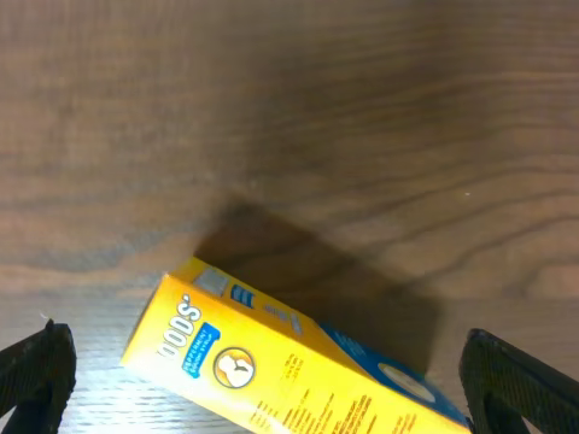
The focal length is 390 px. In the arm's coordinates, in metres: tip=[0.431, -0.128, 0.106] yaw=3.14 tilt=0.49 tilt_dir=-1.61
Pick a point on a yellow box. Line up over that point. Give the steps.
Yellow box: at (223, 345)
Where the gripper would land: (264, 308)
Offset right in the picture ≈ -0.016 m
Offset up in the picture ≈ -0.012 m
Picture right, in the arm's axes = (cos(yaw), sin(yaw)) = (cos(3.14), sin(3.14)) = (-1.000, 0.002)
Picture up, in the arm's axes = (-sin(yaw), cos(yaw)) = (-0.002, -1.000)
Move = offset right × picture right + offset up × picture up = -0.016 × (-1.000, 0.002) + (-0.012) × (-0.002, -1.000) = (0.016, 0.012) m
New position = tip + move = (0.431, -0.128) + (0.016, 0.012) = (0.447, -0.116) m
Length of the move = √(0.016² + 0.012²) = 0.02000 m
Lined up before the move (within 0.02 m)? 0.02000 ≥ 0.02, so no
